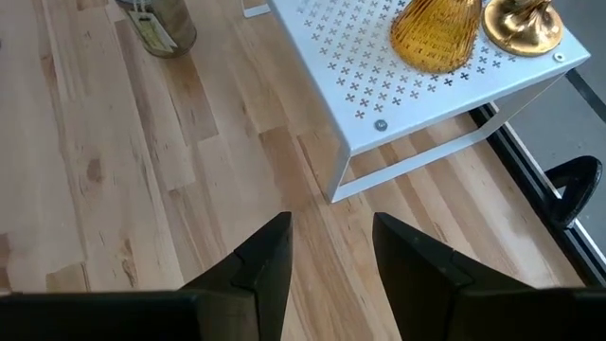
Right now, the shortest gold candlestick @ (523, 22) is 10 in from the gripper tips.
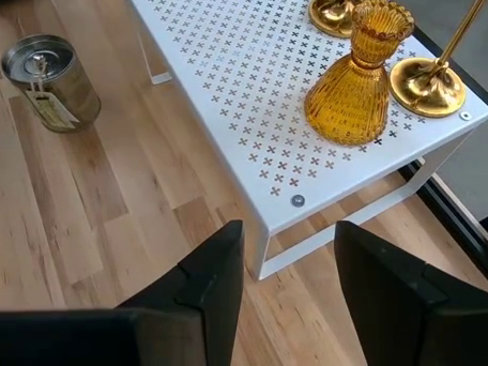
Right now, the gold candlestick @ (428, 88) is 10 in from the gripper tips.
